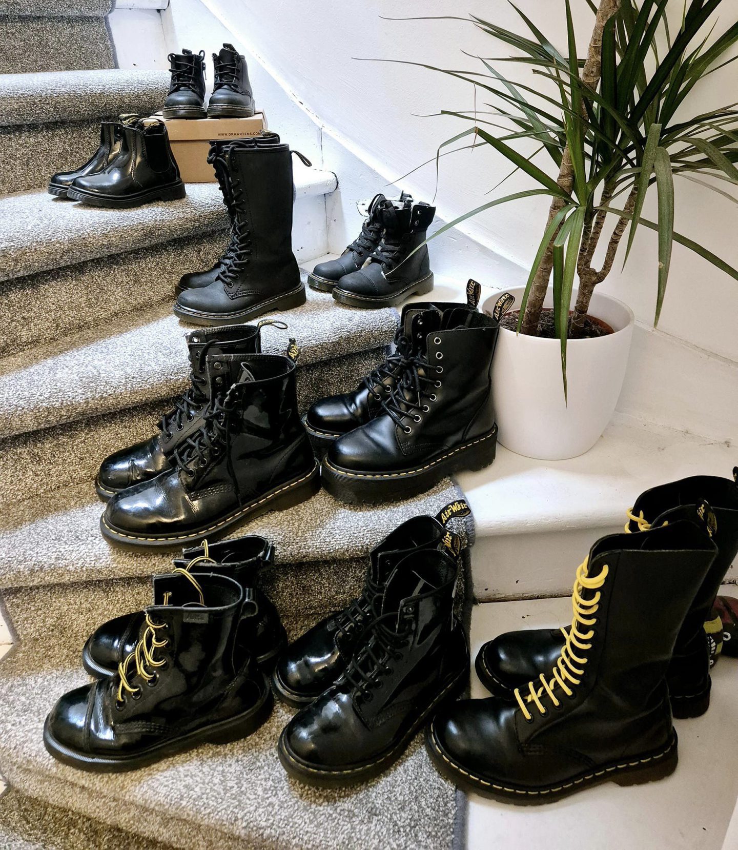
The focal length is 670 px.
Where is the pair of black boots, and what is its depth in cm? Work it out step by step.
Pixel: (176, 666)
Edges: (72, 766), (272, 559)
Size in pixels = √((272 − 72)² + (766 − 559)²) = 288 px
True size ≈ 32.0 cm
Distance from the camera = focal length × true size ÷ size in pixels = 670 × 32.0 ÷ 288 = 74.4 cm
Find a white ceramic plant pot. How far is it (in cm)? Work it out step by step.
Pixel: (544, 383)
Edges: (511, 449), (616, 300)
Size in pixels = √((616 − 511)² + (449 − 300)²) = 182 px
True size ≈ 25.3 cm
Distance from the camera = focal length × true size ÷ size in pixels = 670 × 25.3 ÷ 182 = 93.1 cm
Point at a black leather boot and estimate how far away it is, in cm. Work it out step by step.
Pixel: (589, 681)
Edges: (495, 795), (706, 533)
Size in pixels = √((706 − 495)² + (795 − 533)²) = 336 px
True size ≈ 34.6 cm
Distance from the camera = focal length × true size ÷ size in pixels = 670 × 34.6 ÷ 336 = 69.0 cm
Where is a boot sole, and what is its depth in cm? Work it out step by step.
Pixel: (558, 790)
Edges: (443, 775), (675, 768)
Size in pixels = √((675 − 443)² + (775 − 768)²) = 232 px
True size ≈ 24.5 cm
Distance from the camera = focal length × true size ÷ size in pixels = 670 × 24.5 ÷ 232 = 70.8 cm
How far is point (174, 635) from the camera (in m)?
0.720
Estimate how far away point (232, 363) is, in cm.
82.4
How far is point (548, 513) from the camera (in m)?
0.883
